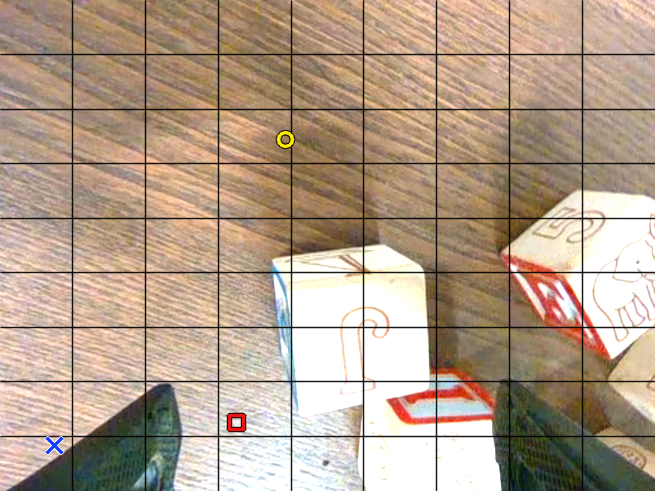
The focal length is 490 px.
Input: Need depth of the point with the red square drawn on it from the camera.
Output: 0.140 meters
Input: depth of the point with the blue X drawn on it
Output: 0.131 meters
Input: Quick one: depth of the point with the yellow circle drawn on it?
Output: 0.132 meters
